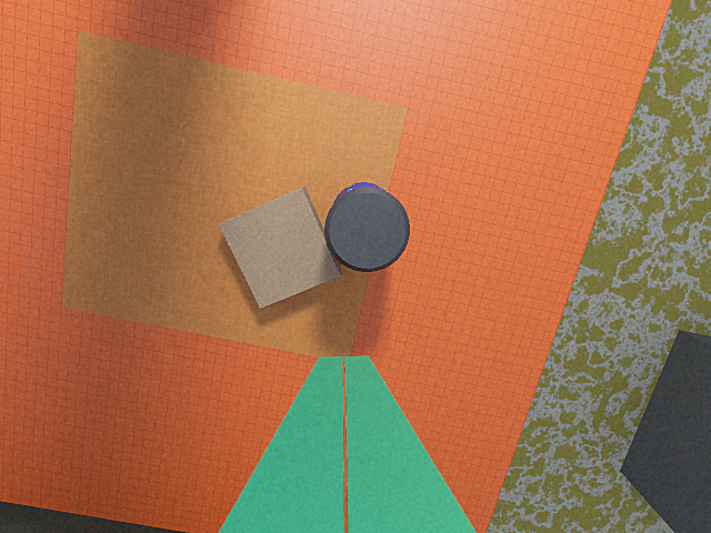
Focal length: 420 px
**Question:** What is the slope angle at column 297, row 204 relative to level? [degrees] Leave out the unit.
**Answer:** 0

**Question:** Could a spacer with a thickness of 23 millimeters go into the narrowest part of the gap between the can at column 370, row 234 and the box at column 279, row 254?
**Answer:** no

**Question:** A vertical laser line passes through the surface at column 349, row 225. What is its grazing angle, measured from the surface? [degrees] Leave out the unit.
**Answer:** 90

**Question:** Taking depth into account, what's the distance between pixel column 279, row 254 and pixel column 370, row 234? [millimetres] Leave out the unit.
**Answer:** 130

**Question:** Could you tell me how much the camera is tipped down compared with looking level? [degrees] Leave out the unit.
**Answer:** 77

